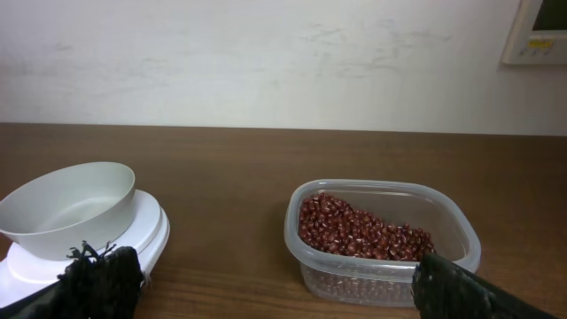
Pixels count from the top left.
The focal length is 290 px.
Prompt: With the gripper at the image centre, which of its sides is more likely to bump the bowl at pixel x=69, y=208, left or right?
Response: left

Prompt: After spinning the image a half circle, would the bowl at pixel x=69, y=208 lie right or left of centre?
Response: right

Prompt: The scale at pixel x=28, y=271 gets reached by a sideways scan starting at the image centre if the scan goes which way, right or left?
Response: left

